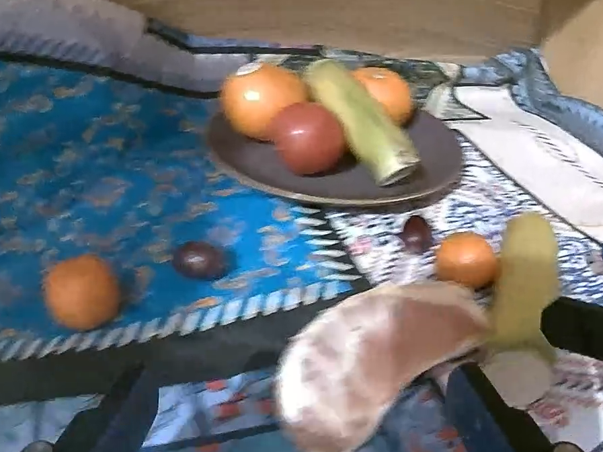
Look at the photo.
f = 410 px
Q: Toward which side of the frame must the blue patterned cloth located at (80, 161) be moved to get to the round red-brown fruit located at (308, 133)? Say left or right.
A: right
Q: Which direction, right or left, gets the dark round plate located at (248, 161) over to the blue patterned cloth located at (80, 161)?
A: left
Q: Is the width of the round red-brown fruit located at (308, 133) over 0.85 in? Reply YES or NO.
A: YES
